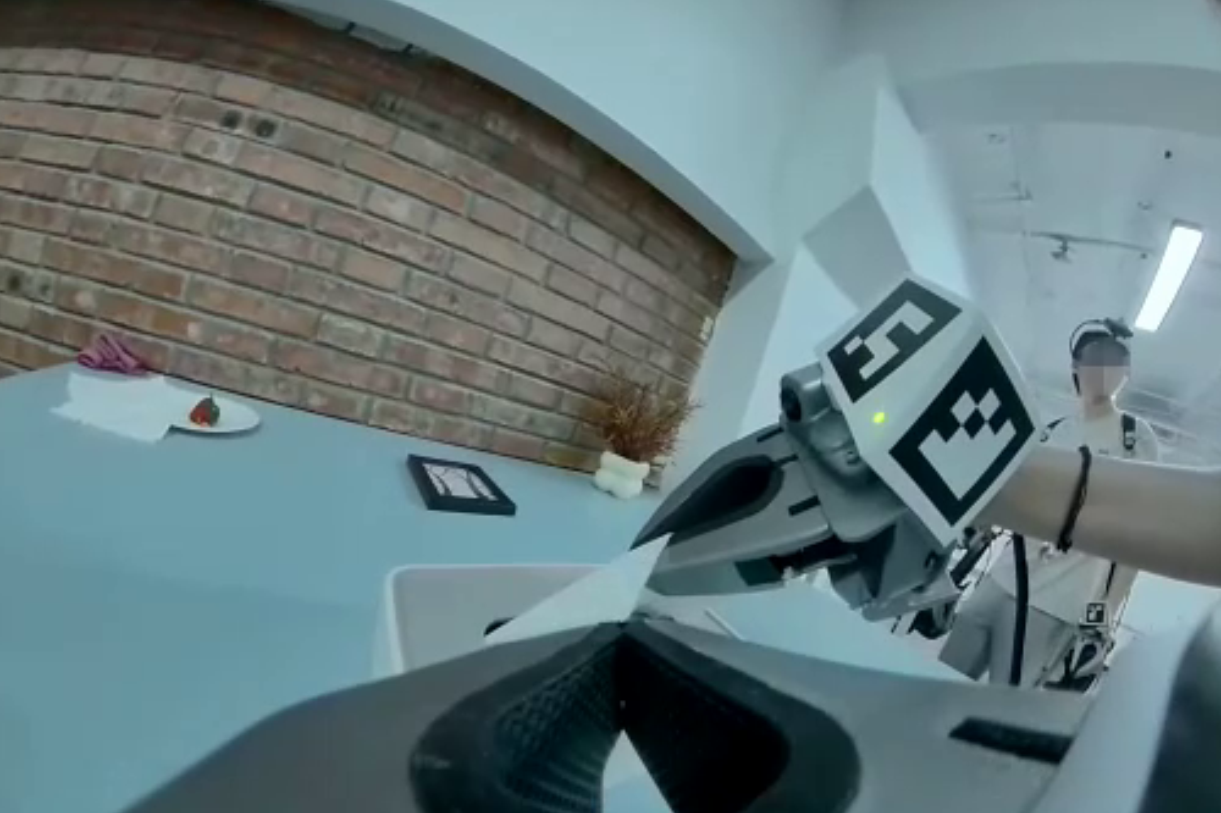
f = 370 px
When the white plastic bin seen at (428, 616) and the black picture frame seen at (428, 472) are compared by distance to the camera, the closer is the white plastic bin.
